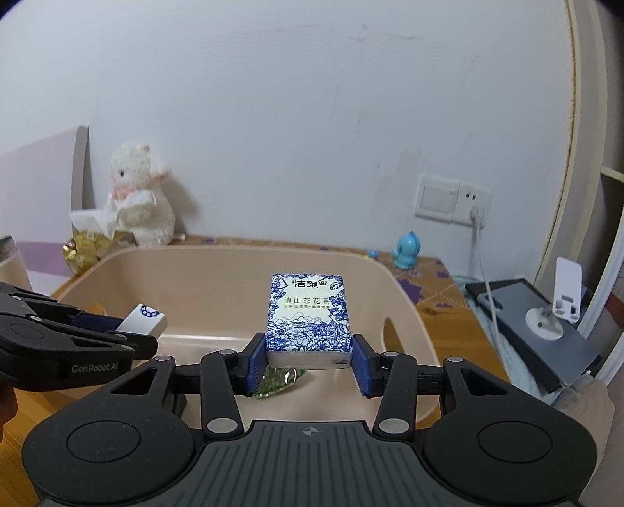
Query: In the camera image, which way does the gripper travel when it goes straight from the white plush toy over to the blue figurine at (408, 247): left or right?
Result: Right
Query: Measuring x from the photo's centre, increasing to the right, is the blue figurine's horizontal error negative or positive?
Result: Positive
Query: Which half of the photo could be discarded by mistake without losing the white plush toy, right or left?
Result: Right
